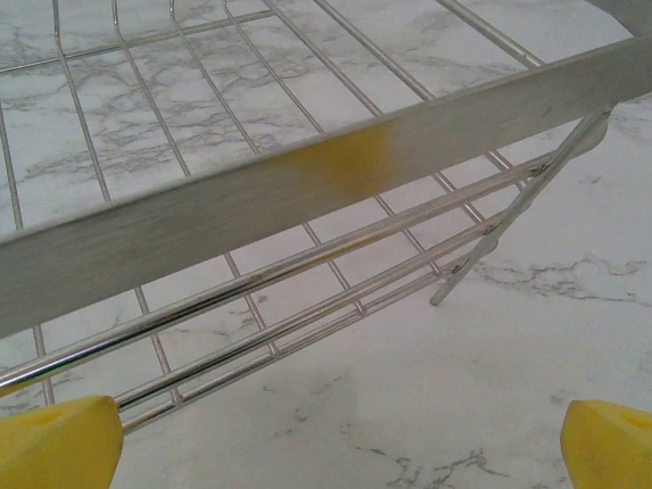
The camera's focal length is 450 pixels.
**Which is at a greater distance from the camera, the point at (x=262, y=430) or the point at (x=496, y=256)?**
point at (x=496, y=256)

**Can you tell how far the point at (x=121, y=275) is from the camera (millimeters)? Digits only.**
66

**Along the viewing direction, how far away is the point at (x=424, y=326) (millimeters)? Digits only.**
165

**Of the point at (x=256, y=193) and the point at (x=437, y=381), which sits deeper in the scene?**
point at (x=437, y=381)

